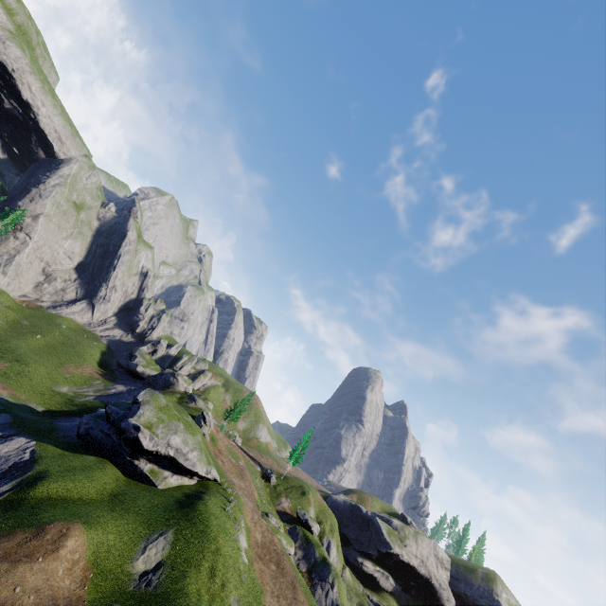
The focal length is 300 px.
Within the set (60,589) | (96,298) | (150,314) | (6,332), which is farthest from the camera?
(150,314)

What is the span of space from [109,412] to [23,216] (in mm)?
51127

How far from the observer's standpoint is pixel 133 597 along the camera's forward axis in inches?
770

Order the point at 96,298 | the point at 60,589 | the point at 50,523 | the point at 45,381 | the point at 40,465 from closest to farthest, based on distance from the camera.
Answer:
the point at 60,589, the point at 50,523, the point at 40,465, the point at 45,381, the point at 96,298

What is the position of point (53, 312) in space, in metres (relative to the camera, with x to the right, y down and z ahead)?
(-53.37, 2.13, 64.81)

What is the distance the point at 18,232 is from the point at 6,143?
2881 centimetres

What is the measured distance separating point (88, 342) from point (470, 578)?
9170 cm

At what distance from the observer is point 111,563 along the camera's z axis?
68.8 ft

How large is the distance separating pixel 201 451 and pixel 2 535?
17318mm

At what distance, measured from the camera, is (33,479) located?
79.8 feet

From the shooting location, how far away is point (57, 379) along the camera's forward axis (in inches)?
1893

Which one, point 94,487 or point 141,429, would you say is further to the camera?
point 141,429

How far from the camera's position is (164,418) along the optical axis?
33781mm

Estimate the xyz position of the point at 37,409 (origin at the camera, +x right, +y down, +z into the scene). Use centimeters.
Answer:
(-3460, 1388, 3947)

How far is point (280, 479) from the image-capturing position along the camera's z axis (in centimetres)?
5572

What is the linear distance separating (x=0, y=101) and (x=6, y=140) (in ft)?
28.3

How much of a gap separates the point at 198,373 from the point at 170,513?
4526 centimetres

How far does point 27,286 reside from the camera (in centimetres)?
6588

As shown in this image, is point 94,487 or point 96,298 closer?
point 94,487

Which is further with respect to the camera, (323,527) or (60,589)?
(323,527)

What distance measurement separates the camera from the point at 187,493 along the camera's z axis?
3050 cm

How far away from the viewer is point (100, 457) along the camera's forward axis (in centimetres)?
3103

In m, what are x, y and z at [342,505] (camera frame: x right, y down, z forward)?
(7.87, 40.51, 60.72)
